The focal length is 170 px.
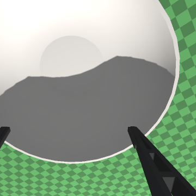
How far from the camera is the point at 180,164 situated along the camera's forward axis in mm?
300

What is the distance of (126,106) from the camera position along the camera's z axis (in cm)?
20.6

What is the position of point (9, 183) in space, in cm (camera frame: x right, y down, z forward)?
(-16.3, 15.8, 29.6)

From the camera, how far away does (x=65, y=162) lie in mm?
193

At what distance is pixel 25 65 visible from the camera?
0.187m

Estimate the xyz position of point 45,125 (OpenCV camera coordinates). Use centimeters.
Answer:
(-6.7, 3.5, 21.0)

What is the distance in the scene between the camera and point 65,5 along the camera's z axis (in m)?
0.155

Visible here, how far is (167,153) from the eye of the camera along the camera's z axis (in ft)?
0.933

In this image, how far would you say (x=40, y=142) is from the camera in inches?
7.81

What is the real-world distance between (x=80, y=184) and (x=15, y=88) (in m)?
0.218

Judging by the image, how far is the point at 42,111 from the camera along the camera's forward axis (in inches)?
8.28

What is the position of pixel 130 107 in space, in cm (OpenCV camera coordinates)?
(3.7, 1.1, 20.3)

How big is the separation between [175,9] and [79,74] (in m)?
0.120

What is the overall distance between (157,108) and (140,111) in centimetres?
2.3

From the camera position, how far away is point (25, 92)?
0.646 feet

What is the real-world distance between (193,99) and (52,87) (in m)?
0.187
